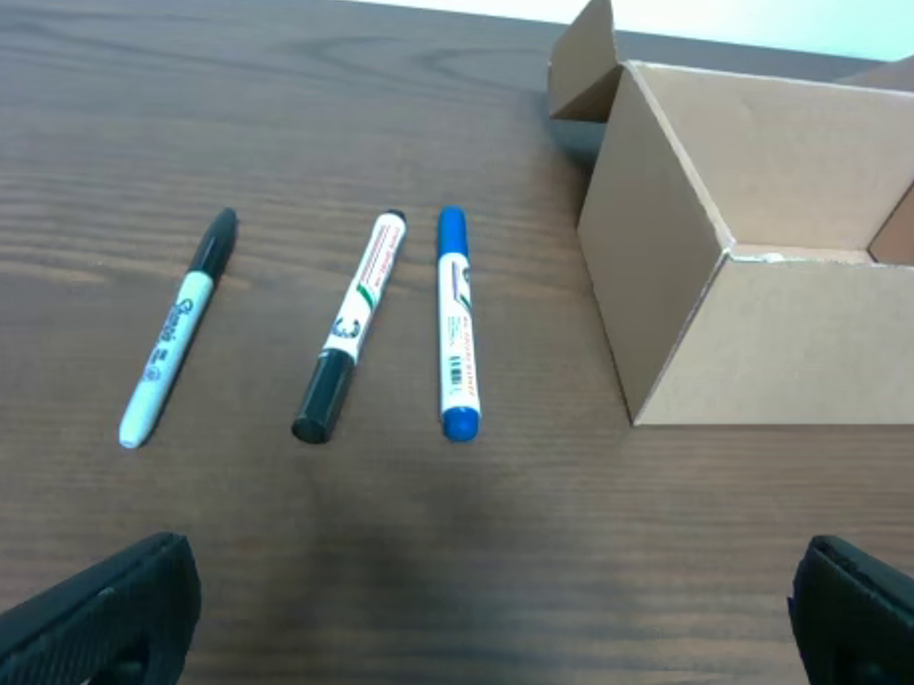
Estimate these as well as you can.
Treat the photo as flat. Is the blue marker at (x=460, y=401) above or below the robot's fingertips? Above.
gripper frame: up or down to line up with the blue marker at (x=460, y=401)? Down.
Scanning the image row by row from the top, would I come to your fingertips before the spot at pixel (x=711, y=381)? No.
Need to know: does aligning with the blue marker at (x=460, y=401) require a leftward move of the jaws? Yes.
